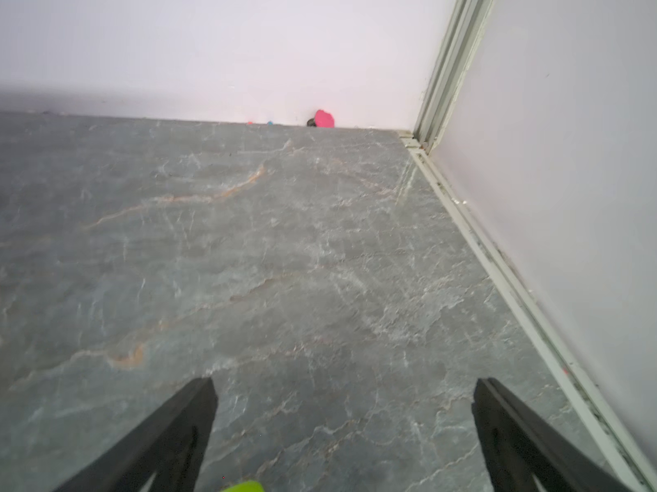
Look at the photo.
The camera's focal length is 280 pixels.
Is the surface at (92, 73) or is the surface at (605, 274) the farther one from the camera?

The surface at (92, 73)

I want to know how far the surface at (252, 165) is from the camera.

13.1 in

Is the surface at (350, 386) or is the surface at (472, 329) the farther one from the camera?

The surface at (472, 329)

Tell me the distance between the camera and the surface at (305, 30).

13.5 in

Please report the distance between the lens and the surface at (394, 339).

8.6 in

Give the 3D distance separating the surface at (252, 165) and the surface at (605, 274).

15.2 in

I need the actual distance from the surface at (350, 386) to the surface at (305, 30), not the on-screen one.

14.8 in

